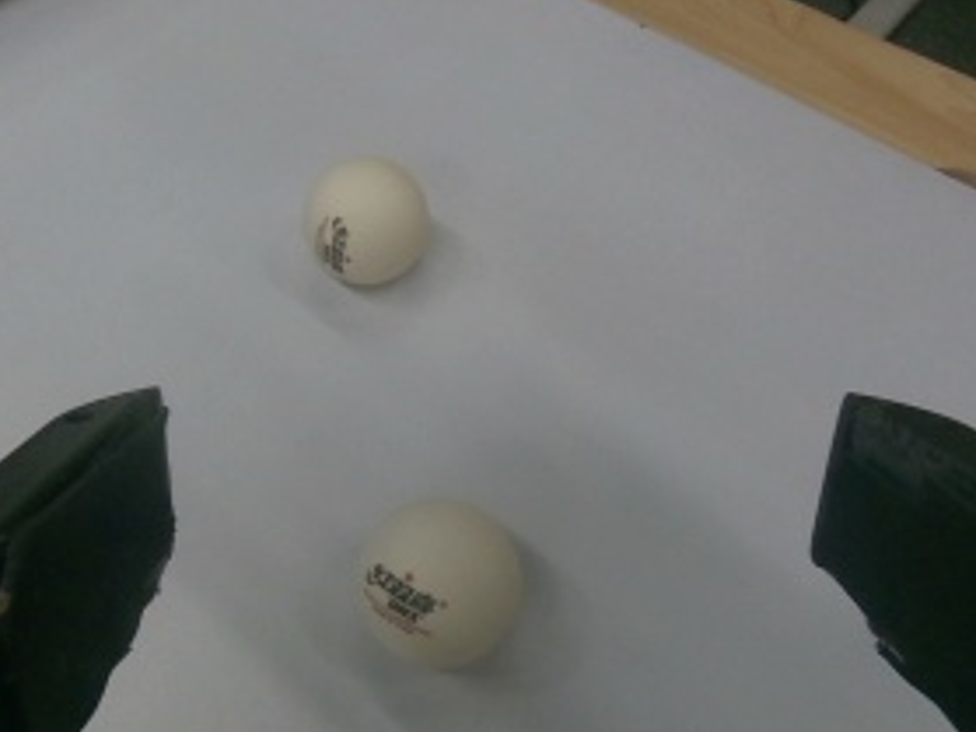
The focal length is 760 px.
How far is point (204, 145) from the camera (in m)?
0.290
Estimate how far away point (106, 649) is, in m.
0.075
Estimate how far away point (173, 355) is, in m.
0.242
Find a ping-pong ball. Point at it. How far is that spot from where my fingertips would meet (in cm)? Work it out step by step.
Where the fingertips would meet: at (475, 432), depth ≈ 11.2 cm
Ping-pong ball: at (439, 562), depth ≈ 17.2 cm
Forward = object depth - fingertip depth = 17.2 - 11.2 = 6.0 cm
Right of the fingertips ≈ -0.3 cm
Down from the fingertips ≈ 3.3 cm
Straight-line distance = √(forward² + right² + down²) = √(6.0² + (-0.3)² + 3.3²) = 6.9 cm
